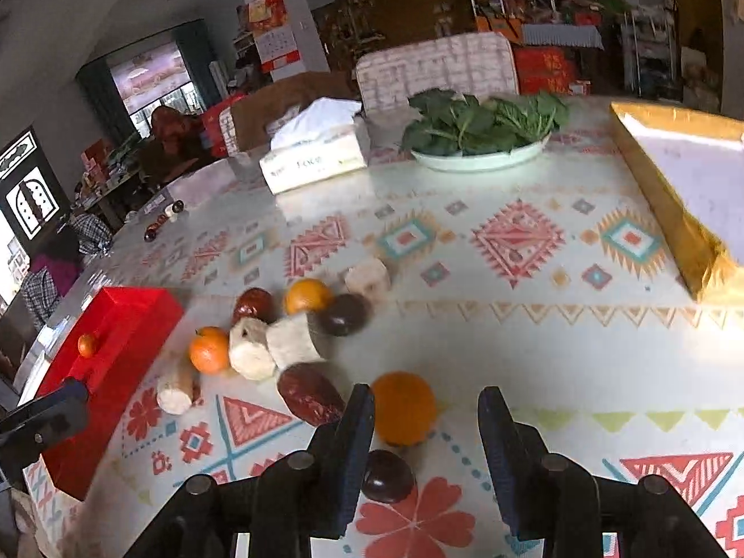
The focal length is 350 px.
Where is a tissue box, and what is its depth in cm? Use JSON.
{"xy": [339, 150], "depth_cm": 39.4}
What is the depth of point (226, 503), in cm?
6.2
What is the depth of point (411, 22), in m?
2.78
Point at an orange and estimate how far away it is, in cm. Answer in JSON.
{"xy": [405, 401], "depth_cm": 14.8}
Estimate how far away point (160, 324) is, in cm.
26.9
